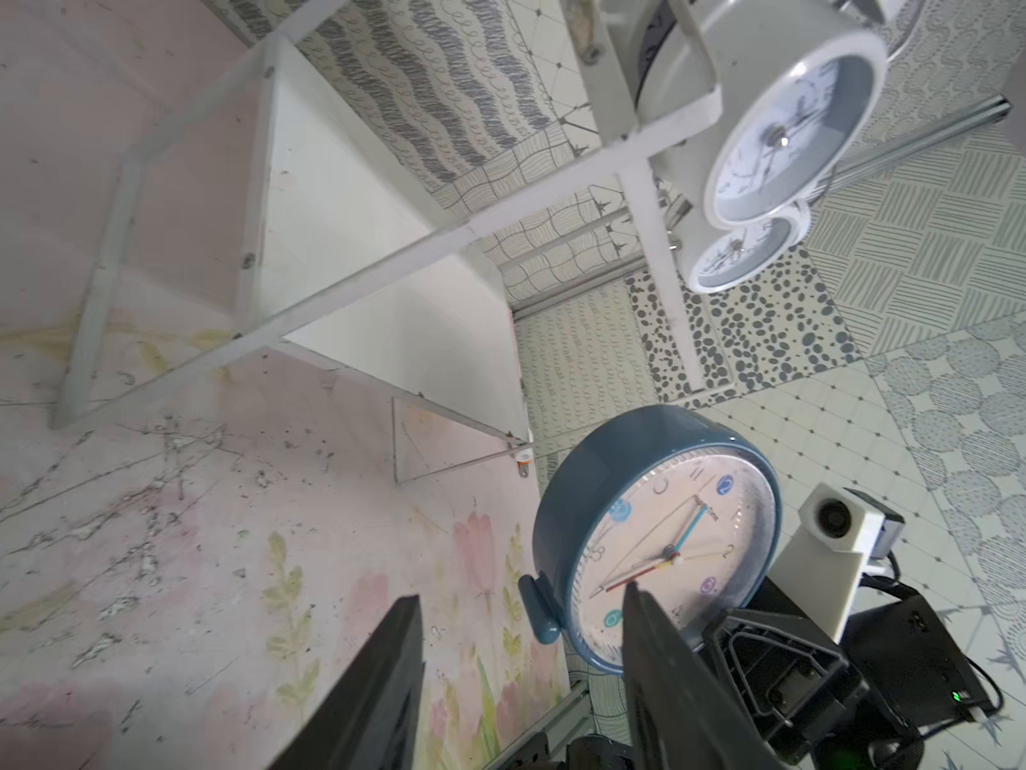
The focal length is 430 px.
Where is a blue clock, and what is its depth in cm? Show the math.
Location: (658, 509)
Edges: (594, 665), (706, 419)
Apparent size = √((706 - 594)² + (665 - 419)²) = 270 px
True size ≈ 12.0 cm
Distance = focal length × true size / apparent size = 430 × 12.0 / 270 = 19.1 cm
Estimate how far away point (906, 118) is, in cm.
74.8
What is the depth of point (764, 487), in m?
0.210
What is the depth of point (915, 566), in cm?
62.9
